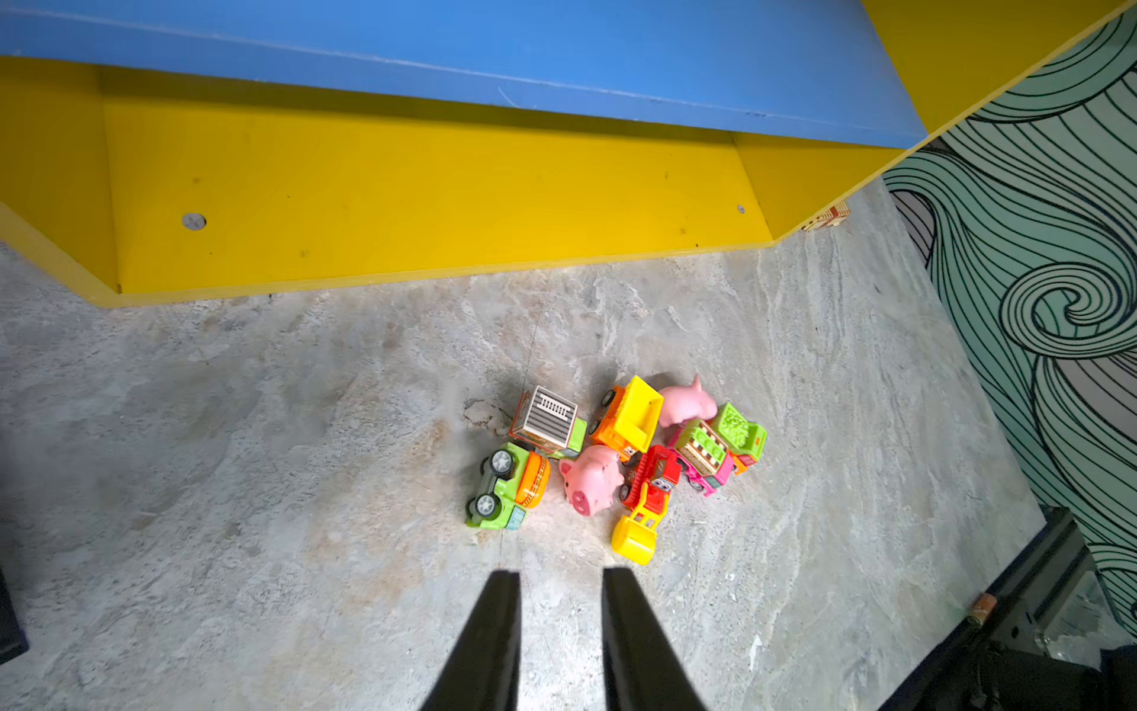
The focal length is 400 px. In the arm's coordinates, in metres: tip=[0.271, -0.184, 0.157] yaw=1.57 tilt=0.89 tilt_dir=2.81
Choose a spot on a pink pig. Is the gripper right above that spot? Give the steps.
Pink pig: at (594, 477)
Where the gripper would land: (460, 550)
Offset right in the picture: about 0.068 m
Offset up in the picture: about 0.036 m
Picture right, in the arm's axes = (cos(yaw), sin(yaw)) = (cos(1.57), sin(1.57)) = (0.001, 1.000)
Picture up, in the arm's axes = (-sin(yaw), cos(yaw)) = (-1.000, 0.001)
Move = offset right * picture right + offset up * picture up = 0.068 * (0.001, 1.000) + 0.036 * (-1.000, 0.001) = (-0.036, 0.068) m
Goal = tip + move = (0.271, -0.184) + (-0.036, 0.068) = (0.235, -0.116) m
Length of the move = sqrt((-0.036)^2 + 0.068^2) = 0.077 m
Lined up (within 0.02 m)? 0.077 >= 0.02, so no
